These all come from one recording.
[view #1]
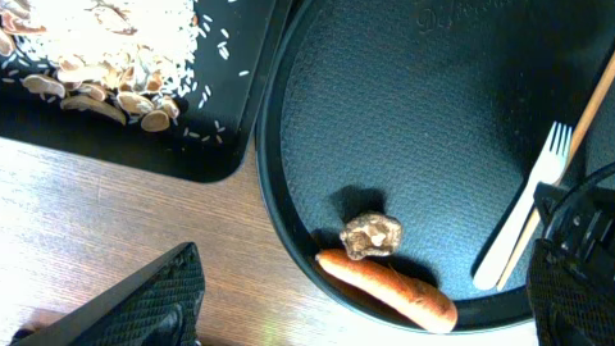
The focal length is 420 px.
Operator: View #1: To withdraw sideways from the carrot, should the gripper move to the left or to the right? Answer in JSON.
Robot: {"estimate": "left"}
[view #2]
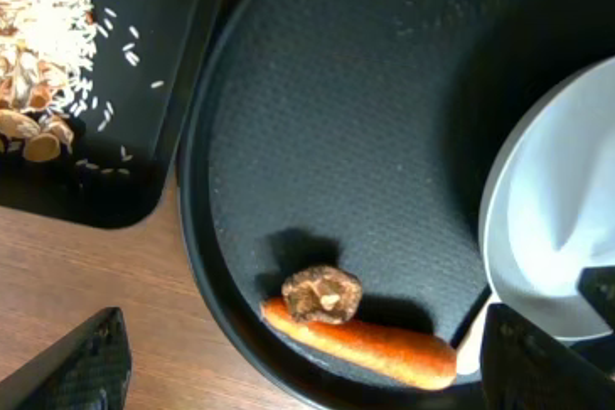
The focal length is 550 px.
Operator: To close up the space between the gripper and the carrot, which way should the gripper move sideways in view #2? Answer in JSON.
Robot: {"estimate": "right"}
